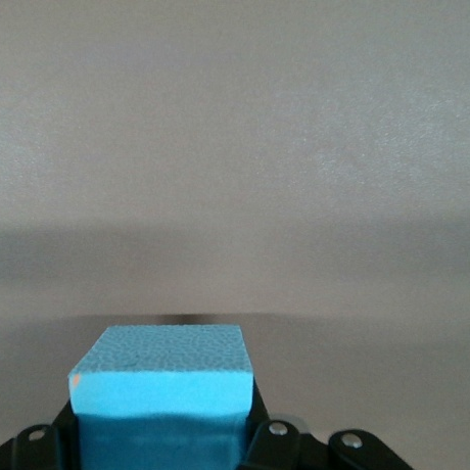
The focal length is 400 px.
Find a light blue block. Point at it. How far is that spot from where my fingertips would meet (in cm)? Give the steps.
Where the fingertips would meet: pixel (169, 390), depth ≈ 16.4 cm
Light blue block: pixel (162, 392), depth ≈ 11.9 cm
Ahead = object depth - fingertip depth = 11.9 - 16.4 = -4.5 cm
Right of the fingertips ≈ 0.1 cm
Down from the fingertips ≈ -1.6 cm
Straight-line distance = sqrt(ahead^2 + right^2 + down^2) = sqrt((-4.5)^2 + 0.1^2 + (-1.6)^2) = 4.8 cm
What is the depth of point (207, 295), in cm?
21.1
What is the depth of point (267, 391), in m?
0.216
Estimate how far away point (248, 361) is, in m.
0.127
